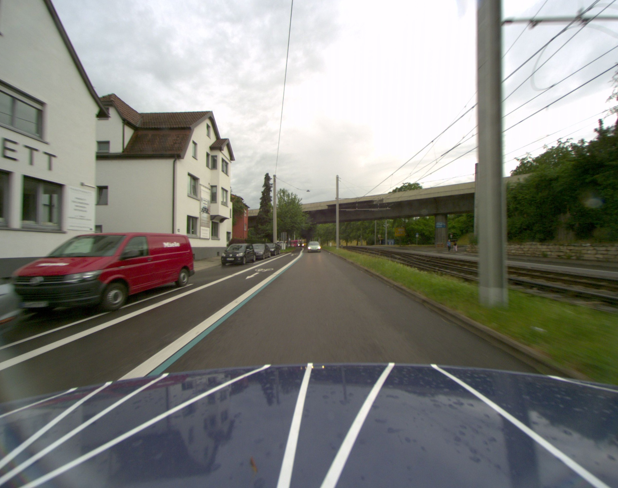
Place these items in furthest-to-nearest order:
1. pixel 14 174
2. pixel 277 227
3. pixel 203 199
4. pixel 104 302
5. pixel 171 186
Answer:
1. pixel 277 227
2. pixel 203 199
3. pixel 171 186
4. pixel 14 174
5. pixel 104 302

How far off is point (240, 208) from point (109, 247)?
36.7 metres

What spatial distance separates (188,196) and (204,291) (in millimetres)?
11875

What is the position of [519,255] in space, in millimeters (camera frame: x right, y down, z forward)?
(20503, 1092, 23372)

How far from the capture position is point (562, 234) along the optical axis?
21.4 metres

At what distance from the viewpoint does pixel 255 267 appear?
52.5ft

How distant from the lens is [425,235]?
2867 inches

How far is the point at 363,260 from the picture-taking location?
15460 mm

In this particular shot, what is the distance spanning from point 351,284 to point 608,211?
21562 millimetres

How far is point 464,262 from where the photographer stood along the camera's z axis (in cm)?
1592

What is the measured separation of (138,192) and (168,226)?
317 centimetres

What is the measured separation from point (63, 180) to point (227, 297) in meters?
8.20

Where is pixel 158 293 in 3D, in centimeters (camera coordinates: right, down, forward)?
(-524, 171, 841)

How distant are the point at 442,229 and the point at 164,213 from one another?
4451 centimetres

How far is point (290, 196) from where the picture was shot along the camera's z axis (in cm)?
3840

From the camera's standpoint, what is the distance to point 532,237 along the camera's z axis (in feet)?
76.0

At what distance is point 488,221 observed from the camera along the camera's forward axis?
14.7ft

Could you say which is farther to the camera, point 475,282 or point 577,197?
point 577,197

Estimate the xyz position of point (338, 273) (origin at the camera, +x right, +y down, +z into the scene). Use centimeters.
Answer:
(141, 145, 1181)

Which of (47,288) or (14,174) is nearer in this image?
(47,288)

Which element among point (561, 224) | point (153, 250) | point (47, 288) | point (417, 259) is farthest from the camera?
point (561, 224)

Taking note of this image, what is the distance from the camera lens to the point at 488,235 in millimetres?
4466
